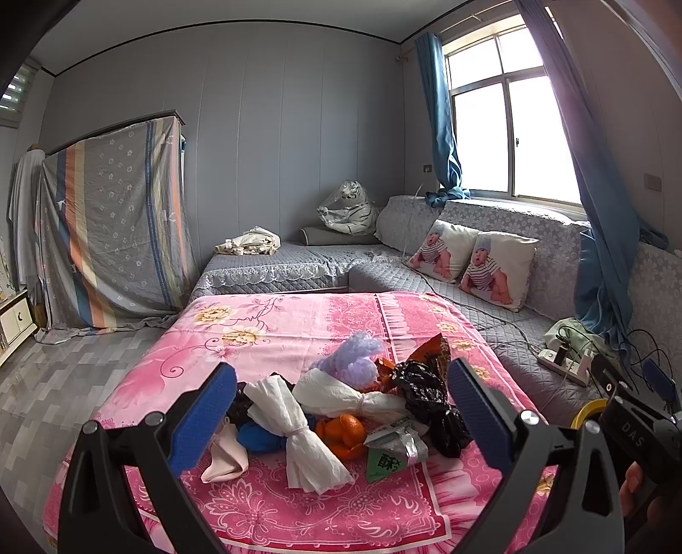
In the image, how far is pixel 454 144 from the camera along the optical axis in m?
1.83

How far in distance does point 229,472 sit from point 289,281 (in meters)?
1.42

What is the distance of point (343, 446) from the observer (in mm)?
260

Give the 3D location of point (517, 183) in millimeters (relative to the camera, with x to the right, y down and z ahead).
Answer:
(1345, -813, 1554)

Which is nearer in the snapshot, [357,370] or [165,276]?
[357,370]

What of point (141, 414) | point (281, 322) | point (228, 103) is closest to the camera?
point (141, 414)

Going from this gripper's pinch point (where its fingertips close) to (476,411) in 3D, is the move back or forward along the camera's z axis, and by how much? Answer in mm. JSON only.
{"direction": "back", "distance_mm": 51}

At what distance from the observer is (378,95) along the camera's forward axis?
7.483ft

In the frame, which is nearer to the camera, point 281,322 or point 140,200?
point 281,322

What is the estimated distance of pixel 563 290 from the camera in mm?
889

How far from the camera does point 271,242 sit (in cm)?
198.2

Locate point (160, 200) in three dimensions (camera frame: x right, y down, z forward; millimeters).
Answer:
(-1340, -669, 1525)

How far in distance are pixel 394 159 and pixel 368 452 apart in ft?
9.50

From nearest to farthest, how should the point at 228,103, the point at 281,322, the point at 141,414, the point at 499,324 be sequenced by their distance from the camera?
the point at 141,414
the point at 281,322
the point at 499,324
the point at 228,103

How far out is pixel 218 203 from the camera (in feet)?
7.08

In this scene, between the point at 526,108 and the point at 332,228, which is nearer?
the point at 526,108

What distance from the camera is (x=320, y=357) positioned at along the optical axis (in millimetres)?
465

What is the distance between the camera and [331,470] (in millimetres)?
218

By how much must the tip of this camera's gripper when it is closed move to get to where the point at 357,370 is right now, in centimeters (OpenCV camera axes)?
(2.2, 7.4, 21.5)

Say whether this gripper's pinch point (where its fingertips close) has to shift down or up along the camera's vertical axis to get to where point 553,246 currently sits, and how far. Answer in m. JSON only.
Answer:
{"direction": "up", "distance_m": 0.251}

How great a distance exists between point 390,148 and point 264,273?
2.02 metres

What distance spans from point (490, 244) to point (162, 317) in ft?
7.57

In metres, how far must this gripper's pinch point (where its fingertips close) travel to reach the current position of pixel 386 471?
0.20

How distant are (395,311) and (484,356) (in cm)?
25.5

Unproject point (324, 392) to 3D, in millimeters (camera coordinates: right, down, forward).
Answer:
(-21, 123, 300)

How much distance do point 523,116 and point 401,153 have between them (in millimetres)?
1494

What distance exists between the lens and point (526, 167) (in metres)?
1.44
